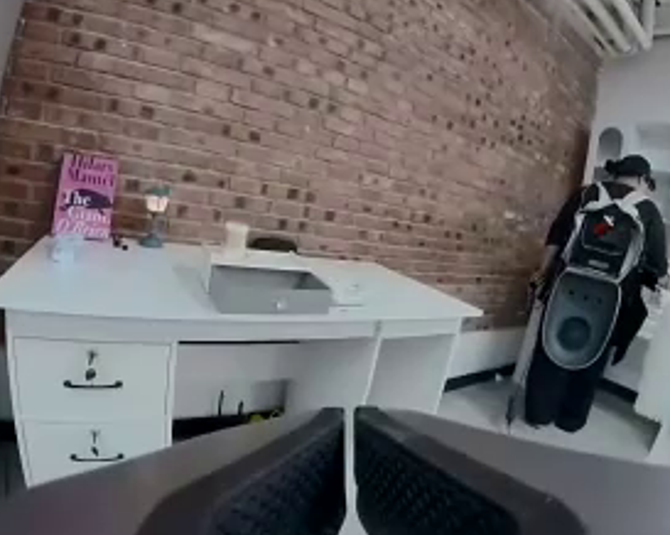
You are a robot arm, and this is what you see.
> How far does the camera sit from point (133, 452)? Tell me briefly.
By my estimate, point (133, 452) is 71.4 centimetres from the camera.
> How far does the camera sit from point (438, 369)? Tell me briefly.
By my estimate, point (438, 369) is 115.2 centimetres from the camera.
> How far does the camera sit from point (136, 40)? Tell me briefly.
By my estimate, point (136, 40) is 93.3 centimetres from the camera.
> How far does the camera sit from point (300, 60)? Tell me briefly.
By my estimate, point (300, 60) is 121.5 centimetres from the camera.
